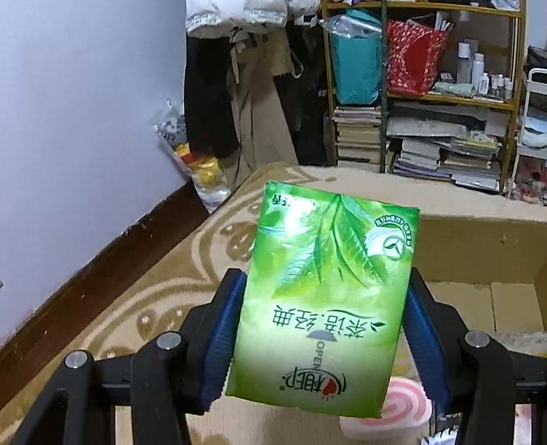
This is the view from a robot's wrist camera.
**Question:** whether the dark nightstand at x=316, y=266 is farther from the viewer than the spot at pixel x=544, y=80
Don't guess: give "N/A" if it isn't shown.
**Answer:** N/A

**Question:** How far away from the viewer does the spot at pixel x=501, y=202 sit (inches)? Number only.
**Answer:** 19.8

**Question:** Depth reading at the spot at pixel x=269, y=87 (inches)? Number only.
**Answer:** 44.8

